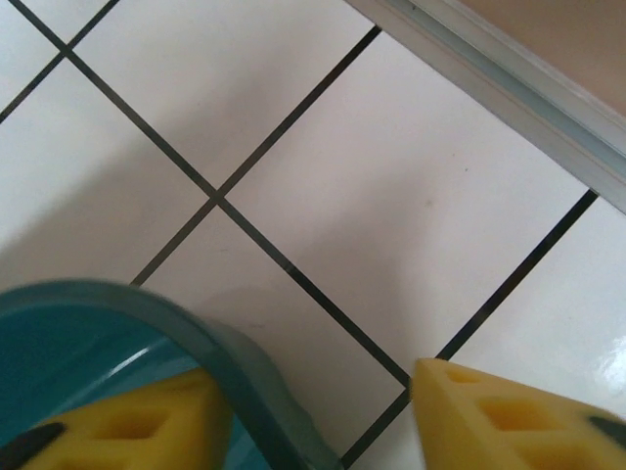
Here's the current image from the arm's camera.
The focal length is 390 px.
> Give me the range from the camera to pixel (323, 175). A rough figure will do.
approximately 0.15 m
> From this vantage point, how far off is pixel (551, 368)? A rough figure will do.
approximately 0.13 m
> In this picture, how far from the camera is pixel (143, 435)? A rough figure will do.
approximately 0.07 m
